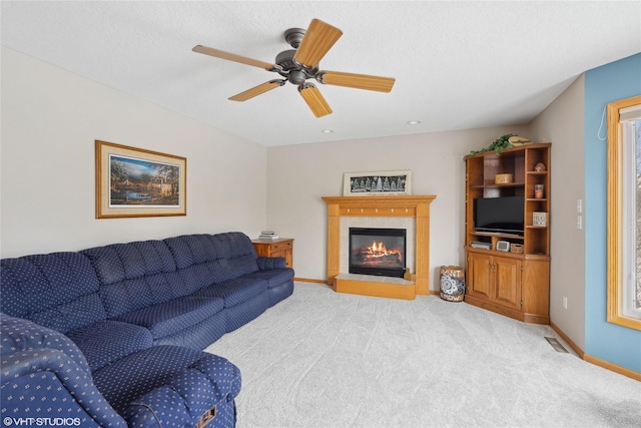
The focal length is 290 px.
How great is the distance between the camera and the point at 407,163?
4.70 m

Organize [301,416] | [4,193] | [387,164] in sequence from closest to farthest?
[301,416]
[4,193]
[387,164]

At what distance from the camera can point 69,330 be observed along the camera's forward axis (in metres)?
2.08

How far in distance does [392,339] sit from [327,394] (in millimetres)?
1106

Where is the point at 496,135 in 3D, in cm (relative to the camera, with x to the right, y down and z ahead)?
(254, -113, 422)

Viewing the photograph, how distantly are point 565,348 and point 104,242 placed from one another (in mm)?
4513

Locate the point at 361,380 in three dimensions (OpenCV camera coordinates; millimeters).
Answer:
(305, 1250, 2193)

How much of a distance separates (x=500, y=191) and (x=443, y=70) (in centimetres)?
230

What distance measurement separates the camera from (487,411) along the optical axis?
186 centimetres

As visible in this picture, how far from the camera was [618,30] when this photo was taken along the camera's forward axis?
6.29 feet

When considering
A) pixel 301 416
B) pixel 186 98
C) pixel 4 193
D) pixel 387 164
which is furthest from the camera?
pixel 387 164

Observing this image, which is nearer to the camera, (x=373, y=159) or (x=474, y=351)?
(x=474, y=351)

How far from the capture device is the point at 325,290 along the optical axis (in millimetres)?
4746

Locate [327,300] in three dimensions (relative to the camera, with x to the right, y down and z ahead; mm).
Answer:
(94, 1239, 4199)

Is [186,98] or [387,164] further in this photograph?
[387,164]

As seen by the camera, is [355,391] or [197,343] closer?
[355,391]

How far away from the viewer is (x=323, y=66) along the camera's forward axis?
7.97ft

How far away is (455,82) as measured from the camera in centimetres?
272

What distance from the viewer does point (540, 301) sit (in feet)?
10.9

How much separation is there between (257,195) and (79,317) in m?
3.43

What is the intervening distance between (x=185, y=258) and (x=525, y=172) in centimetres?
406

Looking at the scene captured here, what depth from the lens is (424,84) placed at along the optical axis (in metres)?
2.77

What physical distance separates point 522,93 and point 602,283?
191 cm
